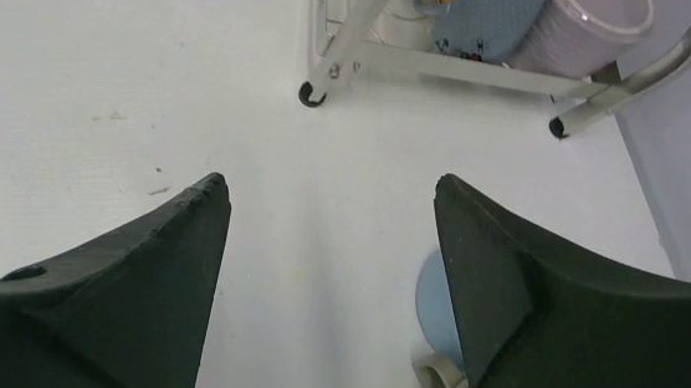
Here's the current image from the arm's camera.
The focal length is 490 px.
[request] If I poke the right side of the light blue cup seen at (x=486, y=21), as seen in the image, does it move closer to the mug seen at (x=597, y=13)?
[reply] no
[request] After swapping the light blue cup with the mug, is the light blue cup on the right or left side of the mug, as seen by the camera?
[reply] right
